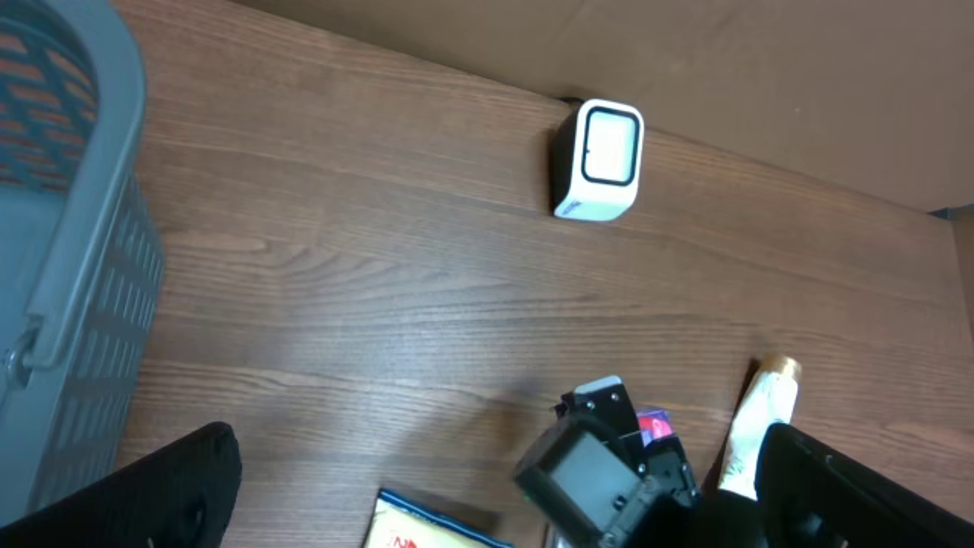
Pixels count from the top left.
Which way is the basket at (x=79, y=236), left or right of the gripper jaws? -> left
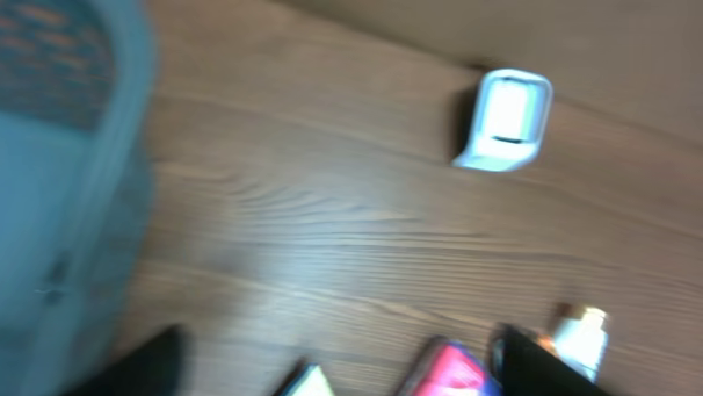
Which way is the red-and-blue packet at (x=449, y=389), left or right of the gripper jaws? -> right
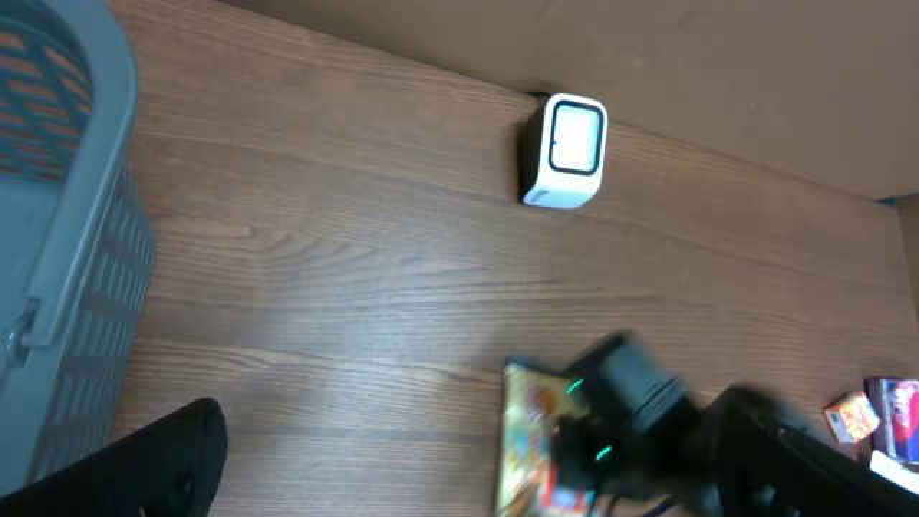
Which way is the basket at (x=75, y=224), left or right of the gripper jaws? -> left
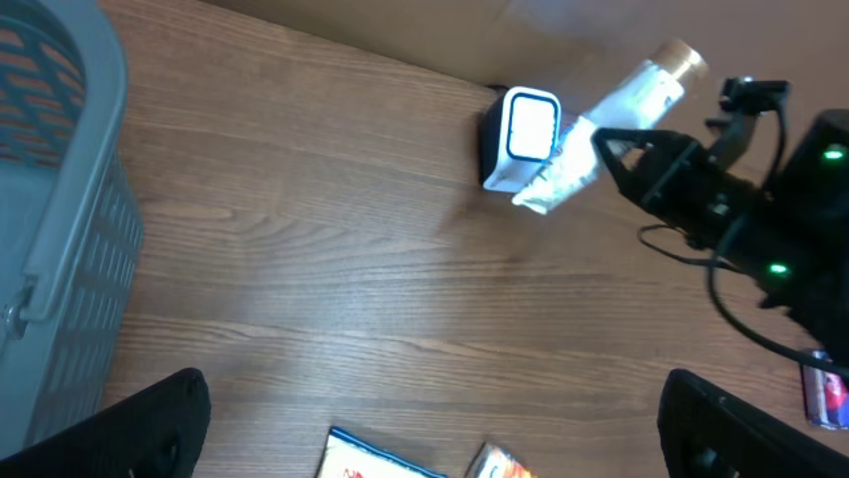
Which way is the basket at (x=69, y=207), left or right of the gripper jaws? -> left
